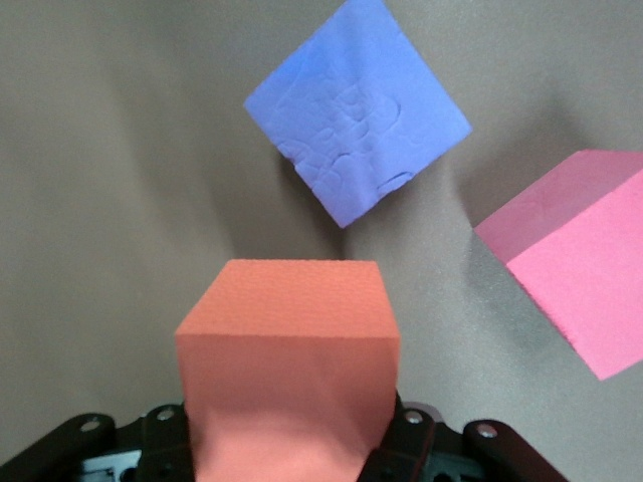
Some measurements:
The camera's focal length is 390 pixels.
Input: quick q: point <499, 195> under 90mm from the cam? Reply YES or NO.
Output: NO
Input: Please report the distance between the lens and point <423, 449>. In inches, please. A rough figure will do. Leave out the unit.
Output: 4
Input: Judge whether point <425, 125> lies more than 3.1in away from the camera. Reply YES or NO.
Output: YES
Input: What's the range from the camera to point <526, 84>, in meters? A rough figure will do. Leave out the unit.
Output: 0.18
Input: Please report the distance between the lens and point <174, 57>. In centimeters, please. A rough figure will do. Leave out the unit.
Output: 20
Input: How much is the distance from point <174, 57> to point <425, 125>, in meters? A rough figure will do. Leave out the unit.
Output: 0.14
